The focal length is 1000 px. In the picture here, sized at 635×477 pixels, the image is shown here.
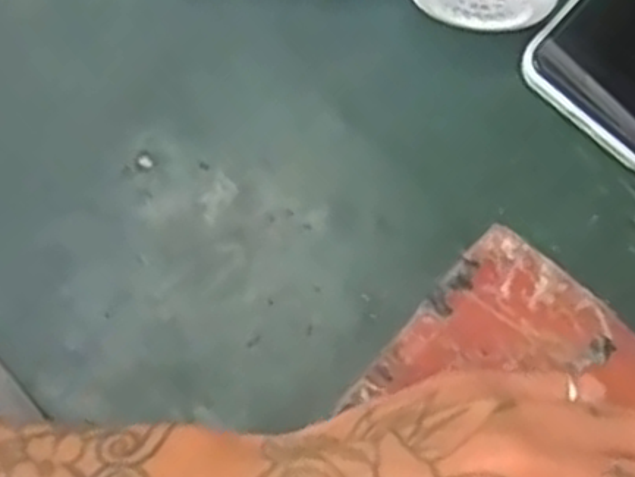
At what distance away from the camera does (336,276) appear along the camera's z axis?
0.399 metres

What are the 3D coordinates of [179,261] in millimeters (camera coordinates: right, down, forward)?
(-54, 9, 391)

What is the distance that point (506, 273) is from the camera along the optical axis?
13.93 inches

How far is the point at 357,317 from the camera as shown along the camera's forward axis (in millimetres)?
395

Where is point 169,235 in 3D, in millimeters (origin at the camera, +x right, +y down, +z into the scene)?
(-58, -1, 393)

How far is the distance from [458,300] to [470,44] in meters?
0.118

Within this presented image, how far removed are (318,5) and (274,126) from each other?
2.16 inches

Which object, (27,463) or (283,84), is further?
(283,84)

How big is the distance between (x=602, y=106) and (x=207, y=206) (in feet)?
0.537

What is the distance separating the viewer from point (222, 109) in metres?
0.405

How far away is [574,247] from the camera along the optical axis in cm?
40.0

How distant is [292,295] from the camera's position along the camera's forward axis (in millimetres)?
395

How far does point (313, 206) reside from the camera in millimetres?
405

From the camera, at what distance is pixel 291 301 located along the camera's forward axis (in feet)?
1.294

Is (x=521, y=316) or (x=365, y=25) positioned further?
(x=365, y=25)

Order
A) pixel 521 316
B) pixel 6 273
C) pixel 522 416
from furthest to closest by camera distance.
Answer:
pixel 6 273, pixel 521 316, pixel 522 416

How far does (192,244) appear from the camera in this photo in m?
0.393

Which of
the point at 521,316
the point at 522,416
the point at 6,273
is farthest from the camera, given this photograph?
the point at 6,273

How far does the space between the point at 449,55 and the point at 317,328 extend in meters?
0.124

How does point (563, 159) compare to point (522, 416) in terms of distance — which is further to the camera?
point (563, 159)

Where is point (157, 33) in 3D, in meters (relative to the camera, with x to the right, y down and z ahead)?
(-0.066, -0.084, 0.411)

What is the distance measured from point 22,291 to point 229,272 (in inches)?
3.17

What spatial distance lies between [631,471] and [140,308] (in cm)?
19.3
